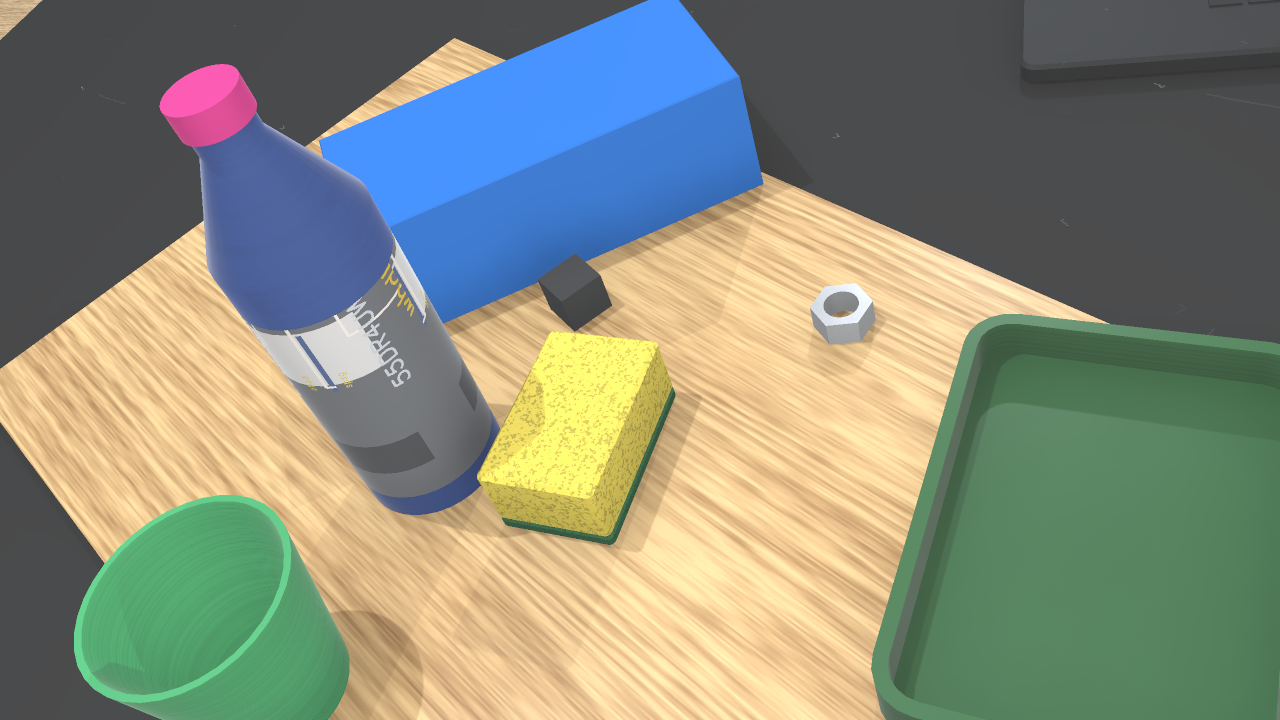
> Depth check: is the box at (556, 154) in front of the point at (249, 262) from the camera's point of view? Reply YES or NO.
NO.
> Depth check: is the bottle at (332, 300) in front of the nut at (838, 303) from the camera's point of view? Reply YES or NO.
YES.
> Depth check: is the point at (466, 190) in front of the sponge at (579, 436) from the camera's point of view? Reply YES or NO.
NO.
> Depth check: is the point at (995, 427) in front of the point at (414, 93) from the camera's point of view? Reply YES or NO.
YES.
> Depth check: is the point at (234, 43) in front of the point at (760, 318) from the camera's point of view? Reply YES or NO.
NO.
